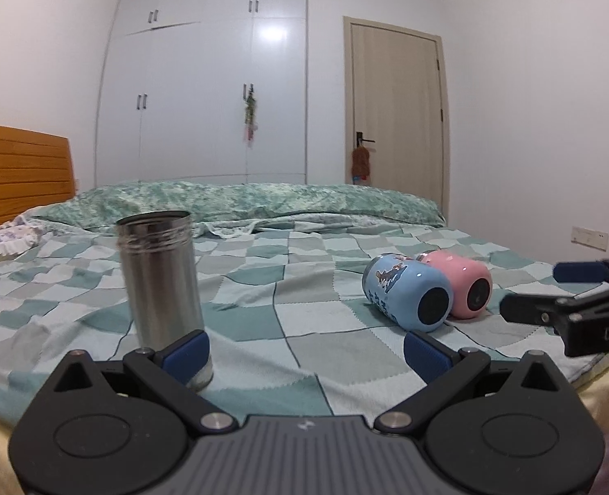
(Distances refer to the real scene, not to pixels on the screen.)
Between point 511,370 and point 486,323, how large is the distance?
0.31m

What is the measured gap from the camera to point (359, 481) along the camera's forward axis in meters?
0.04

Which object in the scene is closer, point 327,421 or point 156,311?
point 327,421

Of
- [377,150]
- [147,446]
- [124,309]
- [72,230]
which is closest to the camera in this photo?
[147,446]

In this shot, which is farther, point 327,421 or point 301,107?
point 301,107

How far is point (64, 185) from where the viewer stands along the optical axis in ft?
4.87

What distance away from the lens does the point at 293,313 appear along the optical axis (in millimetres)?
397

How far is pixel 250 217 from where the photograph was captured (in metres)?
1.05

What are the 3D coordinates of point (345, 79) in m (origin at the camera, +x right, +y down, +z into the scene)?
(0.316, -1.310, 2.110)

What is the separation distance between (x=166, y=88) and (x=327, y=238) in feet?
6.40

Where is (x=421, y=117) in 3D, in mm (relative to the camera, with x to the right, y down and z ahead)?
(959, -1080, 2233)

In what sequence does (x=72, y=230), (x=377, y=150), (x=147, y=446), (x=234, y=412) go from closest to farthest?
(x=147, y=446) < (x=234, y=412) < (x=72, y=230) < (x=377, y=150)

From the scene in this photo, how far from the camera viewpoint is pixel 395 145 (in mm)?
2256

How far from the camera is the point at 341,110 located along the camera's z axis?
215.7 cm

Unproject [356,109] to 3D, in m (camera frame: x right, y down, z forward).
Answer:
(0.399, -1.065, 2.167)

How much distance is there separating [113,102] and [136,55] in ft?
1.44

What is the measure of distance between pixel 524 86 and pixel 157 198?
2.16 m

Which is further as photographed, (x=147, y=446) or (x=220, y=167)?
(x=220, y=167)

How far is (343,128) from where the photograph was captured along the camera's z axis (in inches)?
86.06

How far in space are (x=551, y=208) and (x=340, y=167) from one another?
4.966 ft

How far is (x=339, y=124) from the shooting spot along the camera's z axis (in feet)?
7.14

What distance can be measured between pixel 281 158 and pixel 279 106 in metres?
0.41

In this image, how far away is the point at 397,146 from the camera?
7.415ft
